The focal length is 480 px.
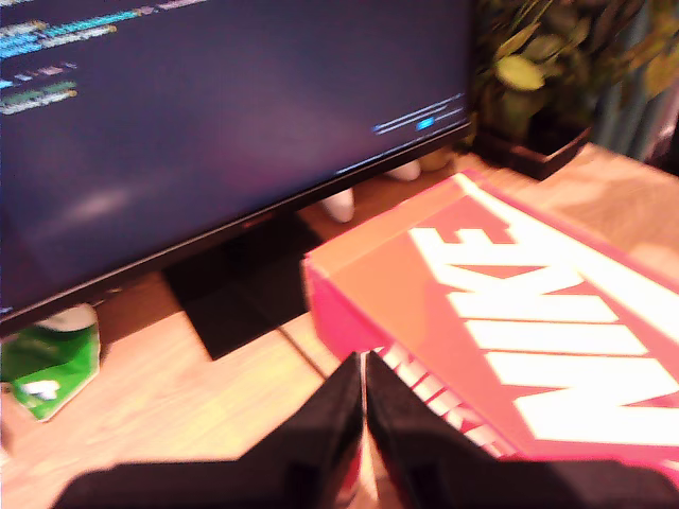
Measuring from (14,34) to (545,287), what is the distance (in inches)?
15.90

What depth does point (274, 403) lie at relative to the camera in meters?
0.449

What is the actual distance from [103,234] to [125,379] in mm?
166

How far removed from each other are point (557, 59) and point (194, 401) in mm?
536

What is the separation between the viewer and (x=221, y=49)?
361mm

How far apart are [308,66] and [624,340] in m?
0.327

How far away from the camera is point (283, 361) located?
481 millimetres

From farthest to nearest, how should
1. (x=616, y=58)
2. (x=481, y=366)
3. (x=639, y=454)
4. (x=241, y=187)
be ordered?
(x=616, y=58) > (x=241, y=187) > (x=481, y=366) > (x=639, y=454)

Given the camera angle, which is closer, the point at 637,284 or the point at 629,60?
the point at 637,284

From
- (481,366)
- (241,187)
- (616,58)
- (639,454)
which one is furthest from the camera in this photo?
(616,58)

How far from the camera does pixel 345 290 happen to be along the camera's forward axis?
392 millimetres

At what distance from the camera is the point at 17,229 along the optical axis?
1.131ft

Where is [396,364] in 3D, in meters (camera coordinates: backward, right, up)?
(-0.377, 0.035, -0.079)

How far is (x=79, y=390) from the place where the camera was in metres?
0.464

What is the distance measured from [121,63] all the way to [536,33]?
0.440 metres

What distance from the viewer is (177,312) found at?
531 mm

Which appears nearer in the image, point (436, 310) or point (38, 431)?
point (436, 310)

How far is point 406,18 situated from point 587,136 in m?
0.380

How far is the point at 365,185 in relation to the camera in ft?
2.254

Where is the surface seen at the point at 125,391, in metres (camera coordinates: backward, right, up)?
(-0.464, -0.217, -0.123)

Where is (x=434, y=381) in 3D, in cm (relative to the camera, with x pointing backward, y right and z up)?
(-33.7, 5.8, -8.2)

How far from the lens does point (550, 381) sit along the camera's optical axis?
32.4cm

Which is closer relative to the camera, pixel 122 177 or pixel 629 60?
pixel 122 177
